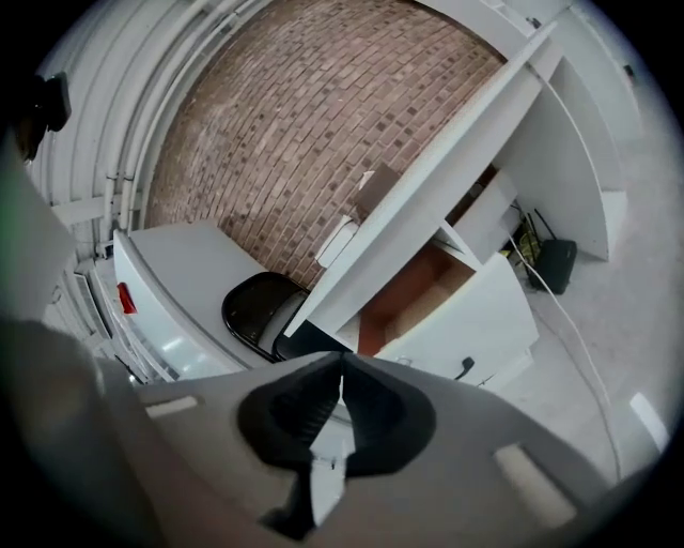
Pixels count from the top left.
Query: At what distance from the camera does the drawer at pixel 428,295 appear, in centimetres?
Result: 41.2
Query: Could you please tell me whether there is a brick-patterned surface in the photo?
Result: Yes, there is.
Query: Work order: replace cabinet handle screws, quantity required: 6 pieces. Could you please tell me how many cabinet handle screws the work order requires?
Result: The work order requires 6 pieces.
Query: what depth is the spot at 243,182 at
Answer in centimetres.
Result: 78.2
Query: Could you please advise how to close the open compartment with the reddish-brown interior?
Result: Push its white front gently inward.
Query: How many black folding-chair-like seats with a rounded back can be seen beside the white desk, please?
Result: Just one.
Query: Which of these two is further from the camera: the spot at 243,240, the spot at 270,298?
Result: spot at 243,240
